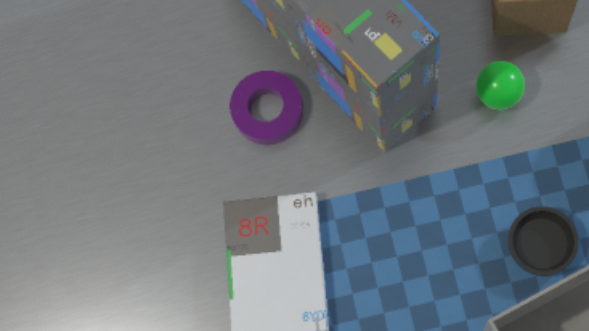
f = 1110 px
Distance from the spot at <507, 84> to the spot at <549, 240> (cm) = 13.9
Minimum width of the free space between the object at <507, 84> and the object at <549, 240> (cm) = 9.1
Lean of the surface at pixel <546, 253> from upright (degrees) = 90
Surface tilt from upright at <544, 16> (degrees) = 0
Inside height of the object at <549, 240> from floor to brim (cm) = 1.3
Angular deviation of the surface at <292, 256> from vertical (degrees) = 90
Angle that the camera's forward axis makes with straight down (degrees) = 16
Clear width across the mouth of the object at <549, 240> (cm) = 5.2
